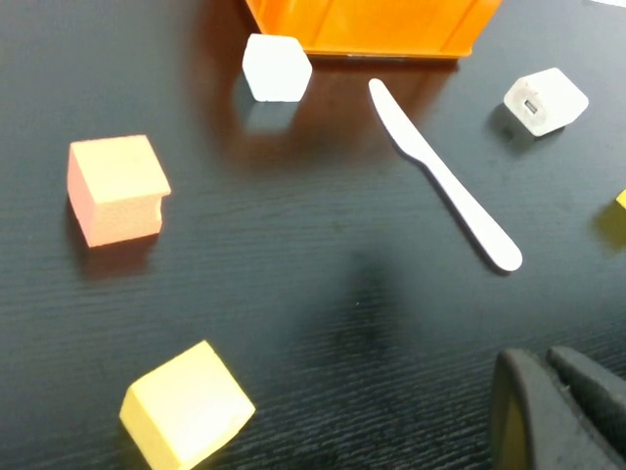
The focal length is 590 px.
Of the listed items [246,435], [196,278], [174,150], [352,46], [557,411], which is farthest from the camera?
[352,46]

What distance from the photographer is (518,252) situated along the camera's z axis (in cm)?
40.9

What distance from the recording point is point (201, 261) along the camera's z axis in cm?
31.7

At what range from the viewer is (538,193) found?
46.4cm

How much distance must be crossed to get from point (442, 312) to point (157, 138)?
201mm

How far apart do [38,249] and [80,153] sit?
5.1cm

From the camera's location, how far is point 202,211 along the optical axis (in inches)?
13.30

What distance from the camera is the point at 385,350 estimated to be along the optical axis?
0.326m

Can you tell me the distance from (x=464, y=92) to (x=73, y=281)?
1.203 ft

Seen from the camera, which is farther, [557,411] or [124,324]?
[124,324]

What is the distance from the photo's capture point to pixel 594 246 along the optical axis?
45.0 centimetres

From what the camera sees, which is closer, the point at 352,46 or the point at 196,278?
the point at 196,278

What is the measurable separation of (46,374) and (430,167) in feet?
0.947

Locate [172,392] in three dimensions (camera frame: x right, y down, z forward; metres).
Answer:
(-0.054, 0.058, 0.233)

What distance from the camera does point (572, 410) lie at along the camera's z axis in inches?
3.43

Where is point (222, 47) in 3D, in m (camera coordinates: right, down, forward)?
(-0.063, -0.142, 0.431)

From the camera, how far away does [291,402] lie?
28.8cm

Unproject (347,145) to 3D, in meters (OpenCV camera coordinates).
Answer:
(0.027, -0.069, 0.416)

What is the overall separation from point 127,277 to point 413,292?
0.166 metres

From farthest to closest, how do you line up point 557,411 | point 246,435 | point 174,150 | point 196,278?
1. point 174,150
2. point 196,278
3. point 246,435
4. point 557,411

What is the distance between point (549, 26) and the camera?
65.2cm

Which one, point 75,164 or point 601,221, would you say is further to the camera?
point 601,221

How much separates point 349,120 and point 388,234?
102mm
